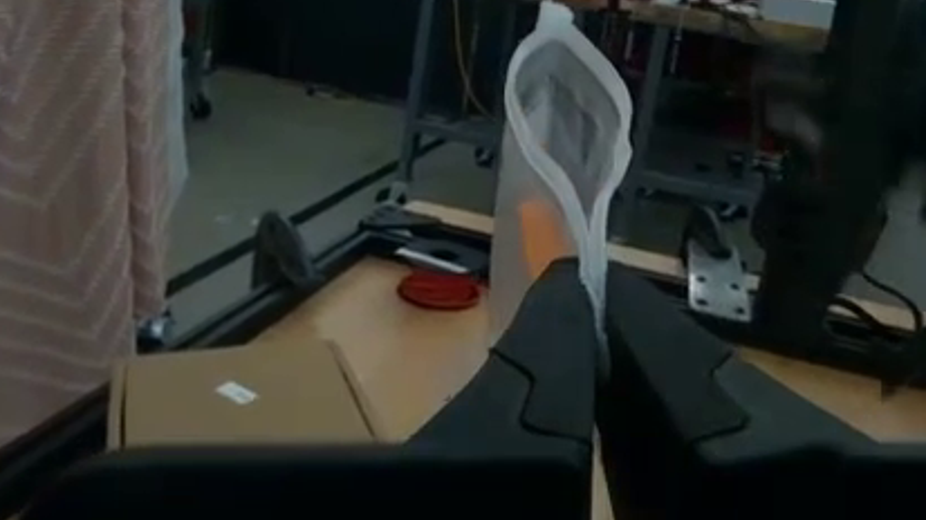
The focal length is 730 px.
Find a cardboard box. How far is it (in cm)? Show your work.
Location: (270, 391)
Edges: (110, 392), (358, 388)
Size in pixels = sqrt((358 - 110)**2 + (392 - 388)**2) = 248 px
Physical size ~ 10.6 cm
Distance from the camera = focal length * physical size / size in pixels = 730 * 10.6 / 248 = 31.2 cm
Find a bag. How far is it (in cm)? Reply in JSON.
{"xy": [554, 211], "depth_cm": 11.6}
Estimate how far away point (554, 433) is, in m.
0.059
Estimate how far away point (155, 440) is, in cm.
28.5
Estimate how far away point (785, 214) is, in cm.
56.5
